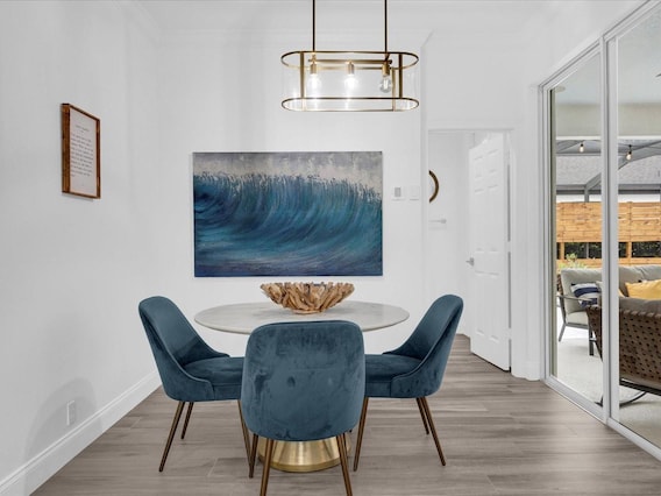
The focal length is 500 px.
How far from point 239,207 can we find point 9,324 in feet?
6.91

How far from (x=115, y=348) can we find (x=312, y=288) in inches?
60.2

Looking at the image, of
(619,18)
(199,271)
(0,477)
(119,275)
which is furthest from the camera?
(199,271)

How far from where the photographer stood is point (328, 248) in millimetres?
4086

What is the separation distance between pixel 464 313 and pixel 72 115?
4.52 metres

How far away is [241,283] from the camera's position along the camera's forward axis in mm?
4112

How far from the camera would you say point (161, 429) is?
10.0 feet

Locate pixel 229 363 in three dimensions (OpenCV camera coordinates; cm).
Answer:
(-53, 61, 264)

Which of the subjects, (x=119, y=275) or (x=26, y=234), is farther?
(x=119, y=275)

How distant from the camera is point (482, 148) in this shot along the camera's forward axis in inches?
181

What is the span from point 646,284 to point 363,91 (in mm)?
2485

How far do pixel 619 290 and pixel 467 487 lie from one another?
148 cm

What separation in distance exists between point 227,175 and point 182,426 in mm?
1964

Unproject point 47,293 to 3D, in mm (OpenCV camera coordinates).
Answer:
(-1384, 224, 2468)

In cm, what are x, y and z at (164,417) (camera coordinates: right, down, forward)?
(-107, 110, 327)

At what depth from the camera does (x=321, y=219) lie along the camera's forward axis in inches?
160

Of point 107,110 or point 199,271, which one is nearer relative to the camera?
point 107,110

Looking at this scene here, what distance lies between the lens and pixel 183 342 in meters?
2.78

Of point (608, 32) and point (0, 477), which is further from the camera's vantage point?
point (608, 32)

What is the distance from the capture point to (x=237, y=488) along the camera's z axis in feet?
7.58

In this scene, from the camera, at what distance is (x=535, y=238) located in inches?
156

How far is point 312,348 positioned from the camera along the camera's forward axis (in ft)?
6.19

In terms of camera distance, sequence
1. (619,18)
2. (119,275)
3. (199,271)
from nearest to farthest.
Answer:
1. (619,18)
2. (119,275)
3. (199,271)
